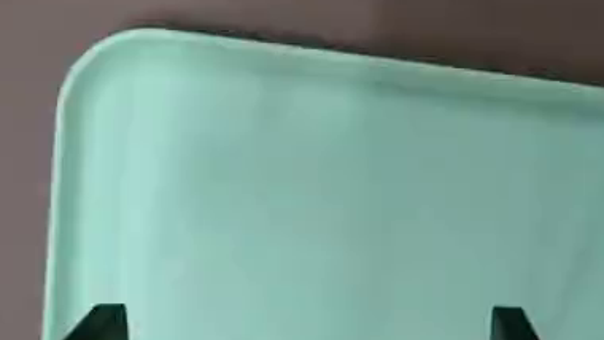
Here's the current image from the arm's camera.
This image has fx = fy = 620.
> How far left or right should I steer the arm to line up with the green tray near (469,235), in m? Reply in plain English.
The left-right offset of the green tray near (469,235) with respect to the end effector is 0.053 meters right.
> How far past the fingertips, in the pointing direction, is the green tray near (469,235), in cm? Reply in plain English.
The approach depth from the fingertips to the green tray near (469,235) is about 7.7 centimeters.
